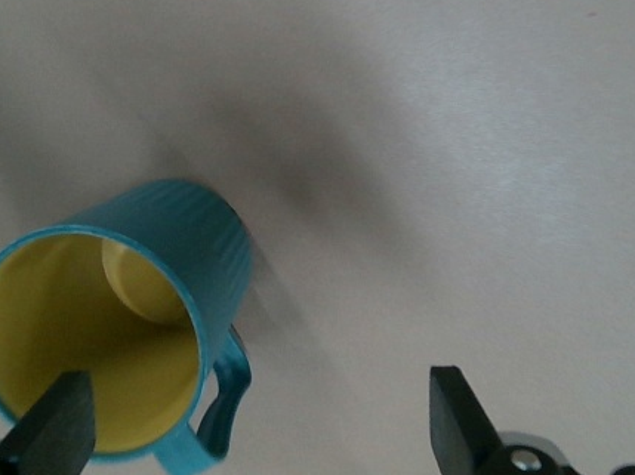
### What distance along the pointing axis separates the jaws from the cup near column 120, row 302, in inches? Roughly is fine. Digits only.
4

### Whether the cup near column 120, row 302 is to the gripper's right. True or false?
false

